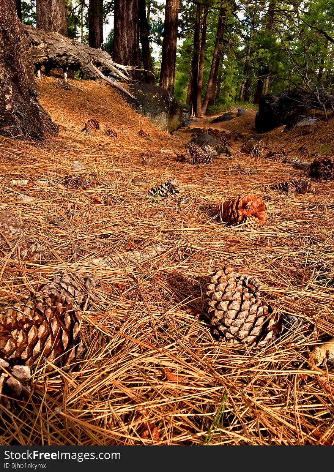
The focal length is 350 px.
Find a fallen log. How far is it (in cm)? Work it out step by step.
Pixel: (71, 56)
Edges: (28, 41), (131, 78)
Apparent span = sqrt((131 - 28)**2 + (78 - 41)**2) = 109 px
Physical span ~ 139.5 cm
Distance from the camera = focal length * physical span / apparent span = 350 * 139.5 / 109 = 447.9 cm
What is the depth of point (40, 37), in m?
4.24
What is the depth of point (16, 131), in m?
2.82
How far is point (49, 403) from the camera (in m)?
1.52
